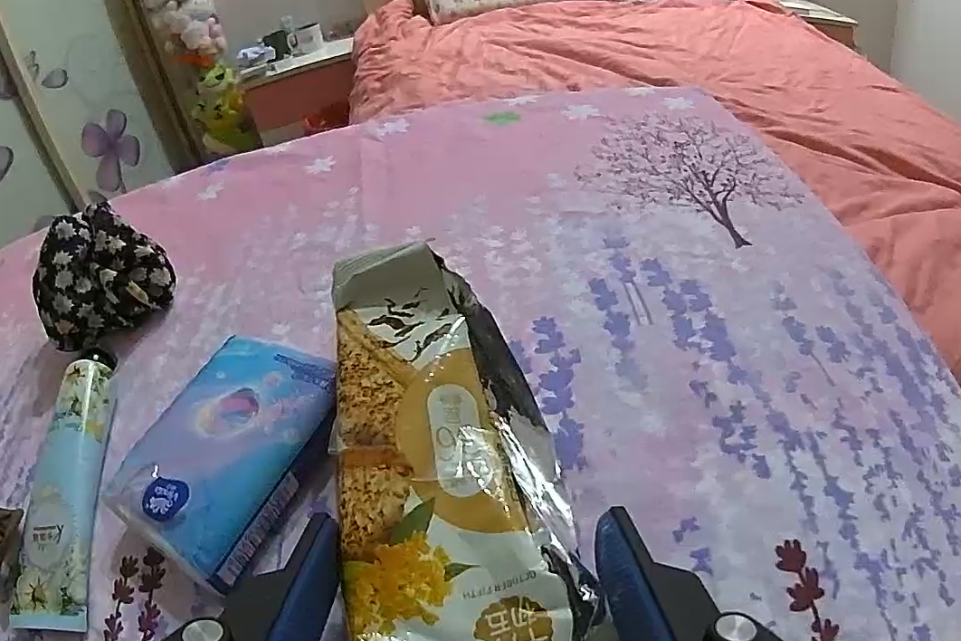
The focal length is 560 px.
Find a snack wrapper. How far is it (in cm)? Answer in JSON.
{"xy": [480, 630], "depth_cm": 9.5}
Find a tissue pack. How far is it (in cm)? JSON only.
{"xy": [213, 474], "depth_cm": 13.4}
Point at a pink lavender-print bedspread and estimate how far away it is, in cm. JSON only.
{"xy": [726, 372], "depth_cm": 15.8}
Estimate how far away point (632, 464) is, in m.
0.143
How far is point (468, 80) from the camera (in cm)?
107.2
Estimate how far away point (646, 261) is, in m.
0.197
